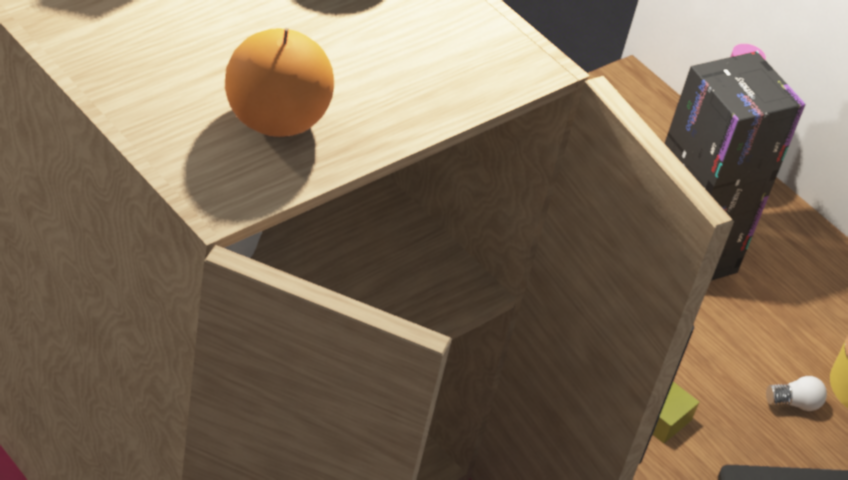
[request] In this photo, does the bulb at (798, 393) lie less than 0.6 m from the point the shot was taken from?
a. Yes
b. No
[reply] b
[request] Compared with the point at (349, 205), is the point at (787, 258) farther from the camera?
a. Yes
b. No
[reply] a
[request] Looking at this photo, what's the depth of the box at (735, 140)?
a. 5.81 m
b. 2.32 m
c. 3.67 m
d. 1.46 m
[reply] d
[request] Find the distance between the point at (647, 103) and the camera.
a. 2.78 m
b. 4.37 m
c. 1.76 m
[reply] c
[request] How far away from the viewer does the point at (69, 380) sit?
a. 4.30 m
b. 2.27 m
c. 1.19 m
[reply] c
[request] closer to camera: the point at (577, 170) or the point at (199, 187)?
a. the point at (577, 170)
b. the point at (199, 187)
[reply] b
[request] From this vantage point, how far off is the point at (209, 476)?
a. 0.73 m
b. 1.08 m
c. 0.34 m
d. 0.50 m
[reply] b
